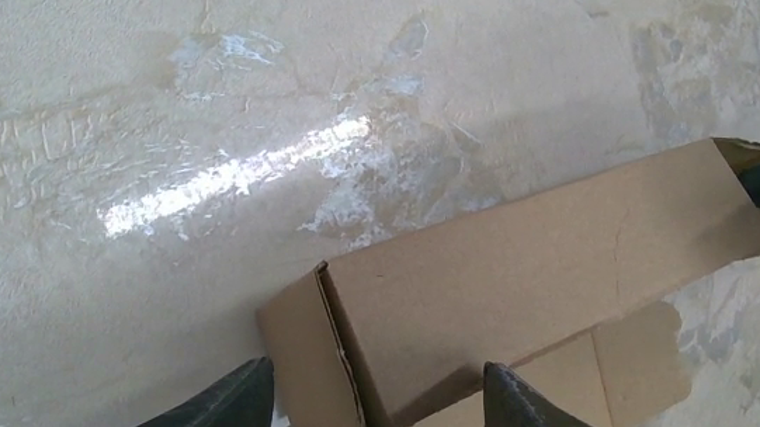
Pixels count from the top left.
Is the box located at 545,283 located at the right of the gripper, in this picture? Yes
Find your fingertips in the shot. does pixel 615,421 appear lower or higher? Lower
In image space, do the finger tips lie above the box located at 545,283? No
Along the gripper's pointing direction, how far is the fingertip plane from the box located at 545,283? 1.2 in
